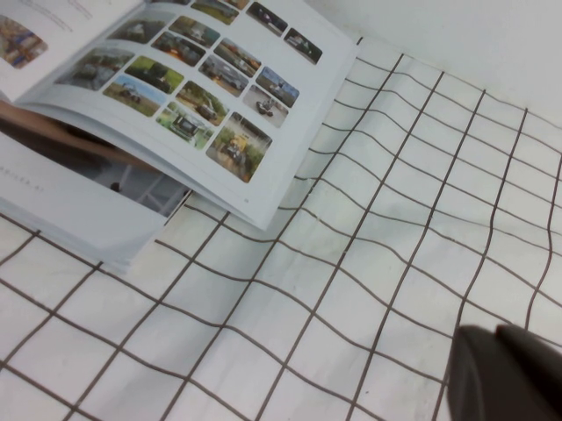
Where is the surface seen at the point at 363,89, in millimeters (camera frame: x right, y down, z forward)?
(82, -128, 514)

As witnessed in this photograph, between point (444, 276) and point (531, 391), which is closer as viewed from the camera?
point (531, 391)

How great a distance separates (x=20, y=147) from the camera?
0.376m

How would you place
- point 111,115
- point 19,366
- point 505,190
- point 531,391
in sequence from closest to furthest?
point 531,391
point 19,366
point 111,115
point 505,190

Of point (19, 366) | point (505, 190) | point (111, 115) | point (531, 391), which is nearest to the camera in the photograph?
point (531, 391)

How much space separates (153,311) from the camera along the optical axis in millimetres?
332

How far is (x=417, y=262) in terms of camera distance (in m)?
0.397

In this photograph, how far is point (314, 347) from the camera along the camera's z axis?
1.110 ft

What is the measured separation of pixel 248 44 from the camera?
0.472 meters

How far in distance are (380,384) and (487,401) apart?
0.258 metres

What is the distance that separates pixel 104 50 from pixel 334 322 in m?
0.280

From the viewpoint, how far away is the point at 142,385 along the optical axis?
30.3 cm

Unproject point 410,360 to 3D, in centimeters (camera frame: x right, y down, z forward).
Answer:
(8.5, 9.0, 34.8)

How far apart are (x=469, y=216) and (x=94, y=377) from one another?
30.9 cm

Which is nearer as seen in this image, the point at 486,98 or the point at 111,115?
the point at 111,115

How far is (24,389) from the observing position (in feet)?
0.953

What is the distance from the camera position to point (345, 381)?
1.081ft

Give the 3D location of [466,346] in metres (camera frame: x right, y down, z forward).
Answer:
(0.037, 0.025, 0.106)

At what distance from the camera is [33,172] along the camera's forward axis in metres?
0.366

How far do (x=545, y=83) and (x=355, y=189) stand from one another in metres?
0.246

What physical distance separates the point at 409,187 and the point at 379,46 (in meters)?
0.192

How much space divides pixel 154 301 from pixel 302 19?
328 mm

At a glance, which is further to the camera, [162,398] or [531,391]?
[162,398]
